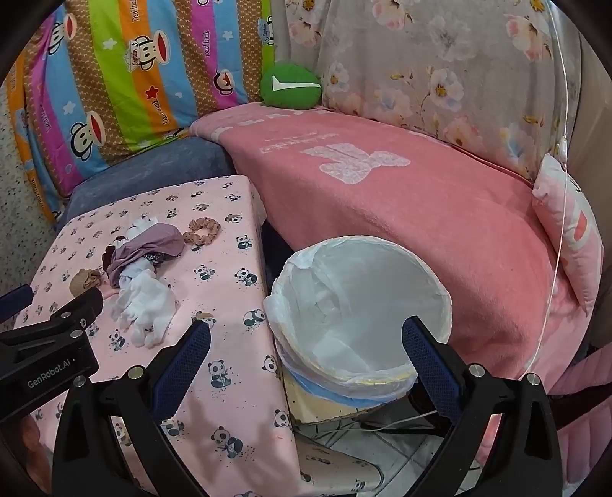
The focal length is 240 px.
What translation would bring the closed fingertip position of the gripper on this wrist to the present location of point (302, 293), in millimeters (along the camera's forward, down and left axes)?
(251, 21, 9)

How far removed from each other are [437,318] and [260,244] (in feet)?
1.083

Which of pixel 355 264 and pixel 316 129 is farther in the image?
pixel 316 129

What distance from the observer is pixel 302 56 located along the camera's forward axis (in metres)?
0.987

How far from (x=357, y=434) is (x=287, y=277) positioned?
2.662ft

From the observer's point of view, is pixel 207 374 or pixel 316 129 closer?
pixel 207 374

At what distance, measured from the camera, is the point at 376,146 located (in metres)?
0.654

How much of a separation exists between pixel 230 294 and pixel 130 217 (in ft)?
1.258

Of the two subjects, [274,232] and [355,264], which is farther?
[274,232]

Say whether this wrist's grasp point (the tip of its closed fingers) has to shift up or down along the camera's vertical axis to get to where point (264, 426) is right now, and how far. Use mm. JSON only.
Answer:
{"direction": "down", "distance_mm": 137}

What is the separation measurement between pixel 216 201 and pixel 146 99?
0.809 metres

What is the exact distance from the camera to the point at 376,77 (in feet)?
2.645

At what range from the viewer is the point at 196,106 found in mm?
916

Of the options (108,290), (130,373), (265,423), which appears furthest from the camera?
(108,290)

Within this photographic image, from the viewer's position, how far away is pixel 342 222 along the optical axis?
1.541 feet

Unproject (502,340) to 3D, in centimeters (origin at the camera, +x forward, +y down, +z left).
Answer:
(26.2, 13.2, -30.8)

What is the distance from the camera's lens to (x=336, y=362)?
0.434 meters

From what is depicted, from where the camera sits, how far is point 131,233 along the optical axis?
331mm

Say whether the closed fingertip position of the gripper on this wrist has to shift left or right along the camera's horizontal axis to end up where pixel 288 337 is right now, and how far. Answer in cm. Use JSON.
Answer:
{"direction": "left", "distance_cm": 2.3}

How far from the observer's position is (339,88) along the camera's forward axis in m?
0.989

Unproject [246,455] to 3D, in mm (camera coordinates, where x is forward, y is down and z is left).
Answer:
(169, 198, 61)

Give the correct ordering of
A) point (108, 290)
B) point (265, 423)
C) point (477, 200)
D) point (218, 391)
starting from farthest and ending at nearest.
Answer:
point (477, 200) > point (108, 290) > point (218, 391) > point (265, 423)

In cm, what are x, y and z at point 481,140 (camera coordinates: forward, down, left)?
(63.0, -44.0, -65.5)

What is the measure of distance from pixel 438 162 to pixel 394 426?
0.973m

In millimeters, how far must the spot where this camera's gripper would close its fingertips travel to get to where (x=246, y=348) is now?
166

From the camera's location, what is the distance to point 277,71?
1.028 m

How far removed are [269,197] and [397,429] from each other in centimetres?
96.7
